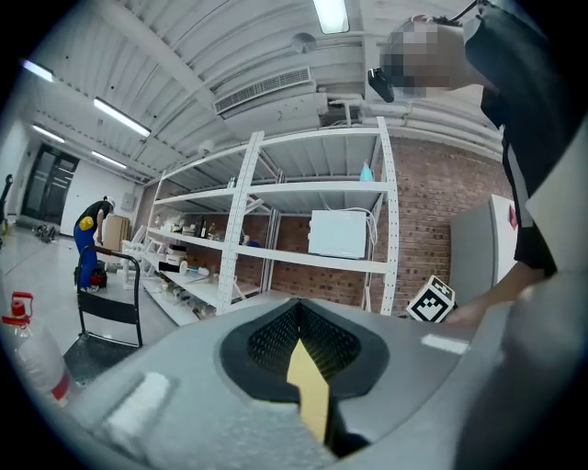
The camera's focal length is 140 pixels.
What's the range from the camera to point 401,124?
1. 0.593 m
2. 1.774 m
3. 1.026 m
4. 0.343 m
3.

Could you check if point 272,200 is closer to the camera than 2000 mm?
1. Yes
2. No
1.

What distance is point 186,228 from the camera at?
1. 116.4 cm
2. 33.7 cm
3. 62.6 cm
1.

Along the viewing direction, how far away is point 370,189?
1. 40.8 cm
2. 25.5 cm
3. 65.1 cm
3.

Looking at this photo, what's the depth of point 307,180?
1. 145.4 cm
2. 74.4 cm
1.

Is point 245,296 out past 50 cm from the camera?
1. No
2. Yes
2.

